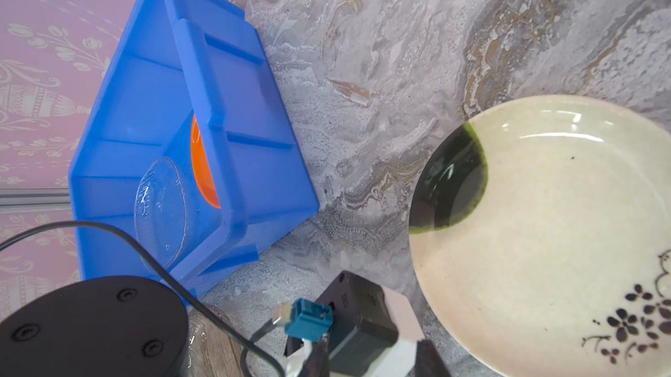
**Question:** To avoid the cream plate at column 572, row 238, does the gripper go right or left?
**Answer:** left

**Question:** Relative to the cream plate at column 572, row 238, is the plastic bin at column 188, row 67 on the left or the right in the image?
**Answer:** left

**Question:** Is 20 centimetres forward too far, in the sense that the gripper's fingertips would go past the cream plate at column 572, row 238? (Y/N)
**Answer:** Y.

